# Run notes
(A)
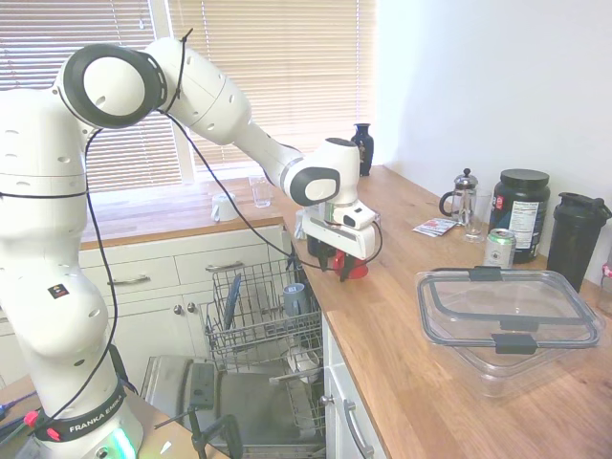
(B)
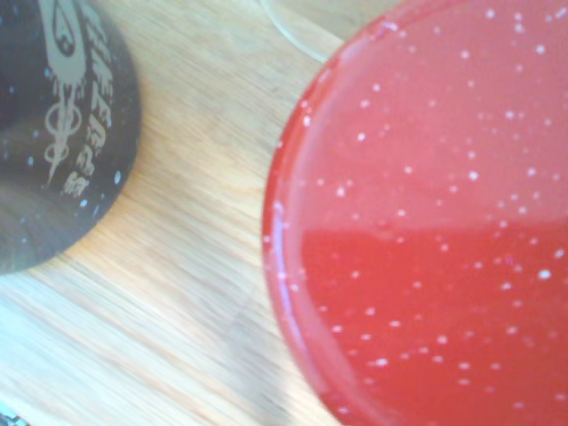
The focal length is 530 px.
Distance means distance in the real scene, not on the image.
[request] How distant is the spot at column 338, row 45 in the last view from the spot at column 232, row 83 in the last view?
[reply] 3.4 cm.
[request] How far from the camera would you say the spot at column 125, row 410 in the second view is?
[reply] 16.0 cm.
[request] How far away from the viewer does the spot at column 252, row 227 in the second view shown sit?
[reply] 16.1 cm.
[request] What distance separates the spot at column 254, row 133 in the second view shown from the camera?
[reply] 16.3 cm.
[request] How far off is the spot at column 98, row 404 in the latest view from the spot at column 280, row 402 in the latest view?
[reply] 5.5 cm.
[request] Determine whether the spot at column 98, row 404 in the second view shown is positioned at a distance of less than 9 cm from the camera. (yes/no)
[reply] No.
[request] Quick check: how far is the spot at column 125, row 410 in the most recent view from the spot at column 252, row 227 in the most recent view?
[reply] 6.6 cm.
